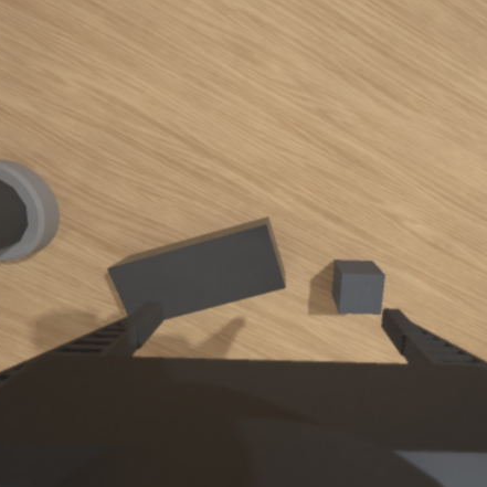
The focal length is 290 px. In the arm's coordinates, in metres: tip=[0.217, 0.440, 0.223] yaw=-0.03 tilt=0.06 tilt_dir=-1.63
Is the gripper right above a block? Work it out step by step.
Block: pixel (202, 271)
Going straight down, the gripper lands at: (278, 239)
Error right in the picture ≈ -0.063 m
Error up in the picture ≈ -0.019 m
Picture right, in the arm's axes = (cos(yaw), sin(yaw)) = (cos(-0.03), sin(-0.03)) = (1.000, -0.030)
Picture up, in the arm's axes = (-sin(yaw), cos(yaw)) = (0.030, 1.000)
Move = error right × picture right + error up × picture up = -0.063 × (1.000, -0.030) + (-0.019) × (0.030, 1.000) = (-0.064, -0.017) m
Goal = tip + move = (0.217, 0.440) + (-0.064, -0.017) = (0.153, 0.423) m
Length of the move = √((-0.064)² + (-0.017)²) = 0.066 m
Lined up (within 0.02 m)? 0.066 ≥ 0.02, so no
